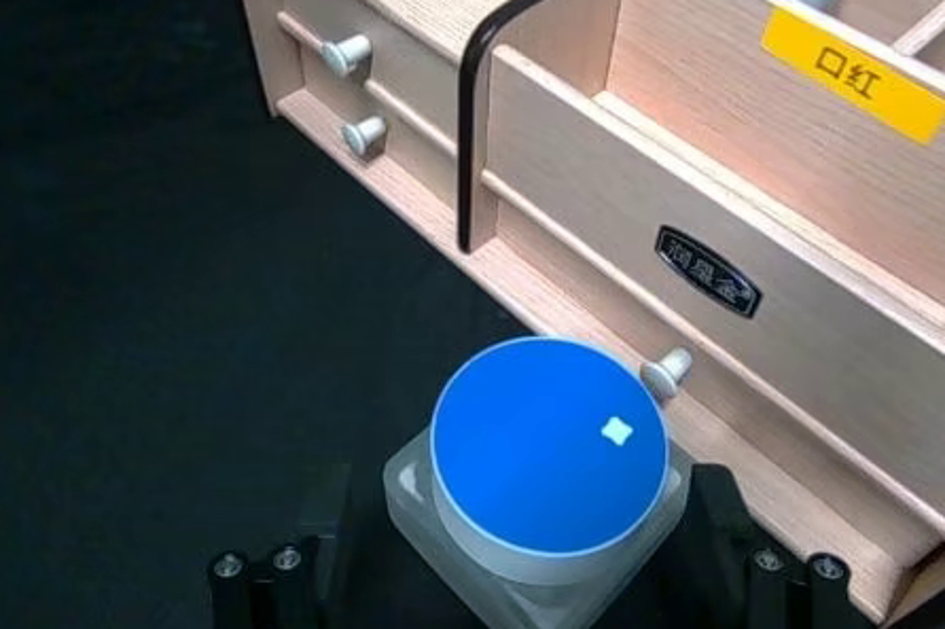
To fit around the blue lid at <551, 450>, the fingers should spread 5 cm.
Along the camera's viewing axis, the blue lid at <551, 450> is 19 cm out.
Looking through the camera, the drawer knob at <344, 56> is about 26 cm away.
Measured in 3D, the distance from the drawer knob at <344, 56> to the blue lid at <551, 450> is 14 cm.
